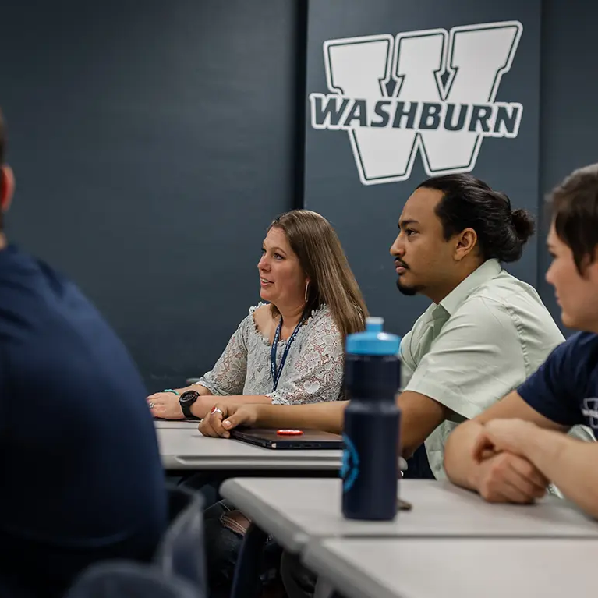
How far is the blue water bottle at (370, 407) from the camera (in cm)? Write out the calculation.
Edge pixels: (370, 317), (369, 521)
Real size ≈ 26.1 cm
Size in the image = √((370 - 369)² + (521 - 317)²) = 204 px
Focal length ≈ 1060 px
Depth = focal length · real size / size in the image = 1060 · 26.1 / 204 = 135.6 cm
